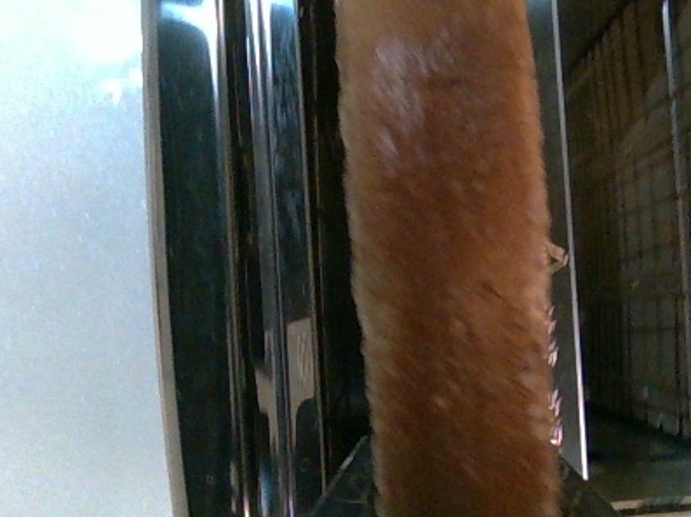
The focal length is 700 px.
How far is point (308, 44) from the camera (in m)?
0.138
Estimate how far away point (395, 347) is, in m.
0.071
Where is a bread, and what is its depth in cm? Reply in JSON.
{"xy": [442, 268], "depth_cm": 6.9}
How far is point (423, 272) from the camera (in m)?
0.069
